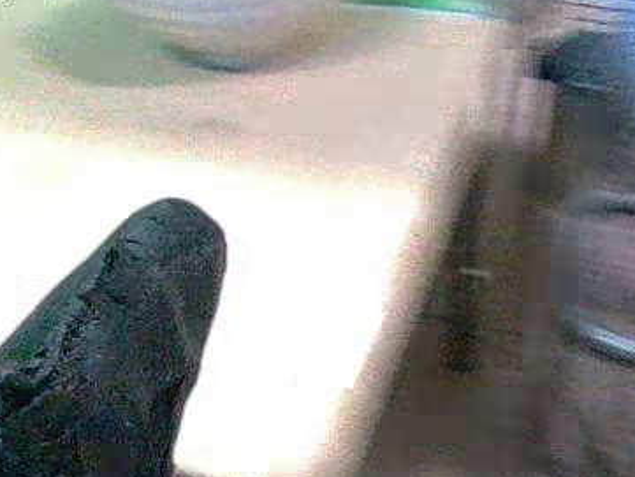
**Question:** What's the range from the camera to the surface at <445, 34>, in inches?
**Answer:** The surface at <445, 34> sits about 18.0 in away.

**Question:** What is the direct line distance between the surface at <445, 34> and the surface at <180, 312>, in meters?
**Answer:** Straight line: 0.408 m.

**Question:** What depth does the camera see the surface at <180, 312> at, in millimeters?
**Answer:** I'd say 88 mm.

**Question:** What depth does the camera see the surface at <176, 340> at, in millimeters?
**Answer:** Estimated at 88 mm.

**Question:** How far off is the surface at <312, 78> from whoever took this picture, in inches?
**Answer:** The camera is 16.7 in from the surface at <312, 78>.

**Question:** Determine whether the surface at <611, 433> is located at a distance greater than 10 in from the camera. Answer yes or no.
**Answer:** yes

